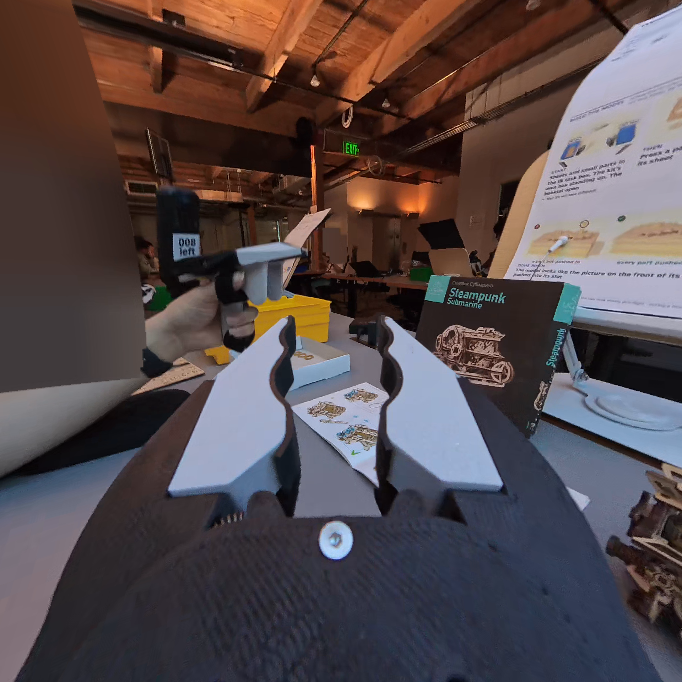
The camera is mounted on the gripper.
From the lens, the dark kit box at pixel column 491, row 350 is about 14 inches away.
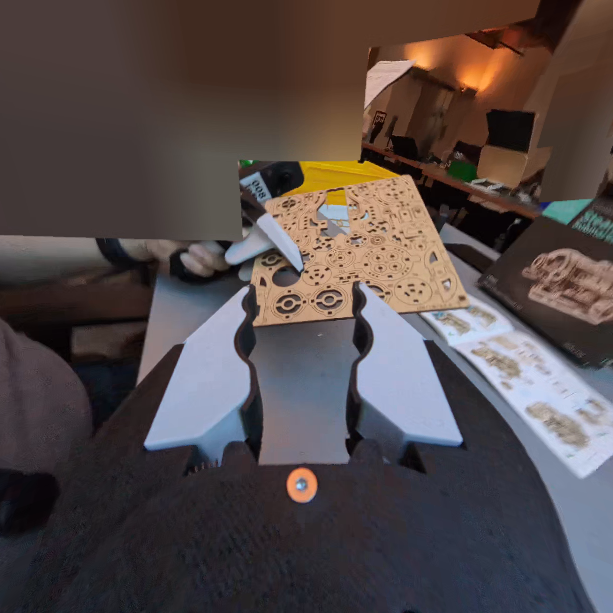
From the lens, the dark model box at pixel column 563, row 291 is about 14 inches away.
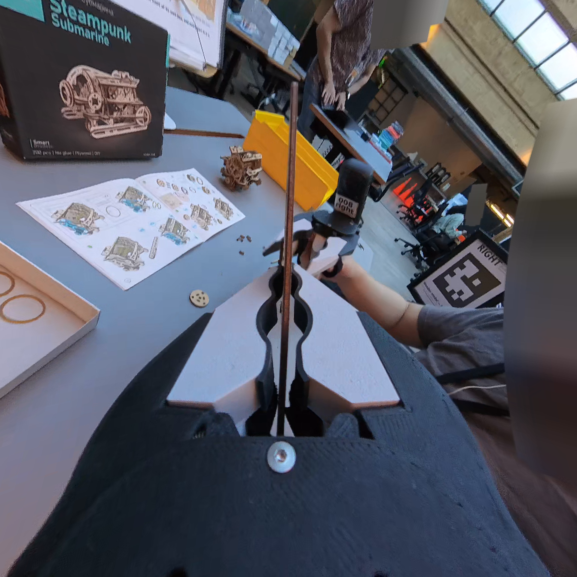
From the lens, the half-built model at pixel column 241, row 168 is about 20 inches away.
